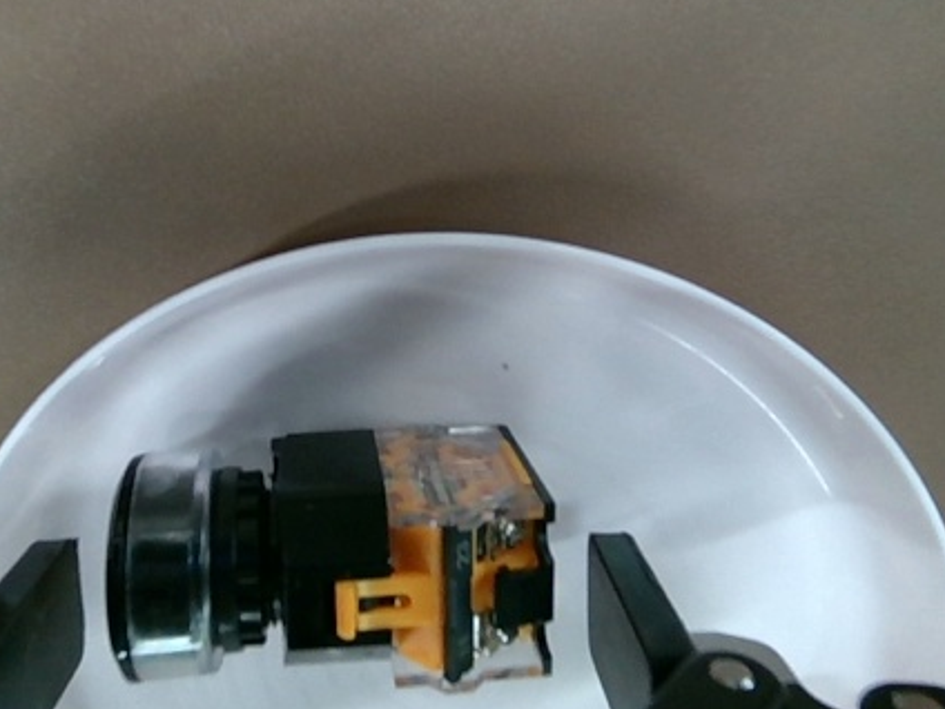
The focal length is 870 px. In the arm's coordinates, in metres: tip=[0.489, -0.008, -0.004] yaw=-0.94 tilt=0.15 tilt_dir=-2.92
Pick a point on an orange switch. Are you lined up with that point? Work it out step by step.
Orange switch: at (339, 556)
Where the gripper would land: (333, 551)
Offset right in the picture ≈ 0.004 m
Offset up in the picture ≈ 0.019 m
Picture right, in the arm's axes = (cos(yaw), sin(yaw)) = (cos(-0.94), sin(-0.94)) = (0.590, -0.808)
Picture up, in the arm's axes = (-sin(yaw), cos(yaw)) = (0.808, 0.590)
Move = offset right × picture right + offset up × picture up = 0.004 × (0.590, -0.808) + 0.019 × (0.808, 0.590) = (0.018, 0.008) m
New position = tip + move = (0.489, -0.008) + (0.018, 0.008) = (0.507, 0.000) m
Length of the move = √(0.018² + 0.008²) = 0.01970 m
Lined up (within 0.02 m)? 0.01970 < 0.02, so yes
